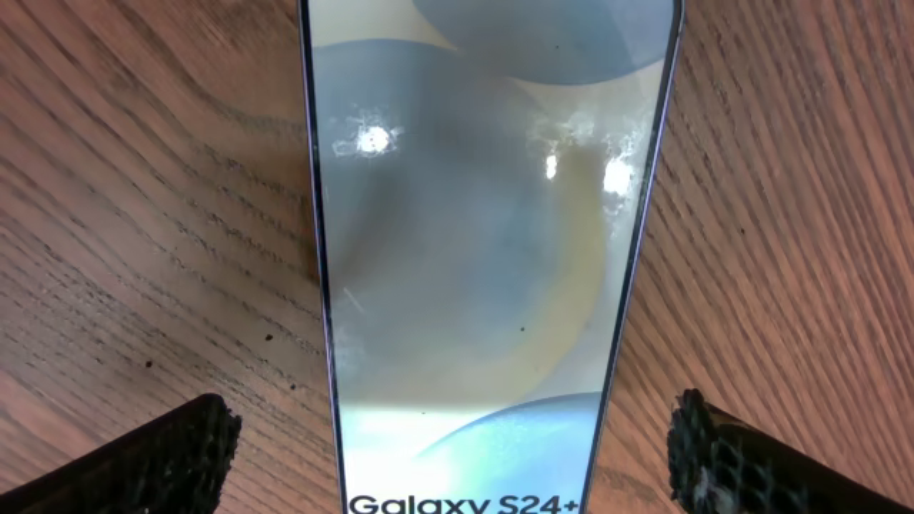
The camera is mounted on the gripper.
| TCP lateral offset to the phone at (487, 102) (cm; count right as positive) | 0.7 |
| up-down alignment to the phone, tool frame (cm; count up as positive) | 5.9 |
